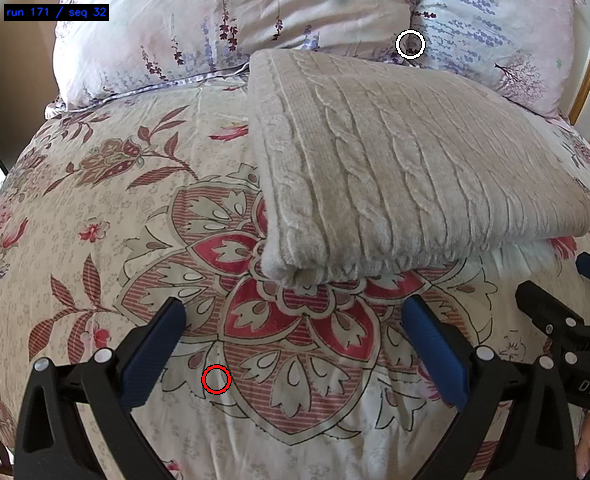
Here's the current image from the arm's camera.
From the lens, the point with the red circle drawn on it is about 4 inches away.
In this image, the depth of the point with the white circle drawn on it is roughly 11 inches.
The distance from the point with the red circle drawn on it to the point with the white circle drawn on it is 17 inches.
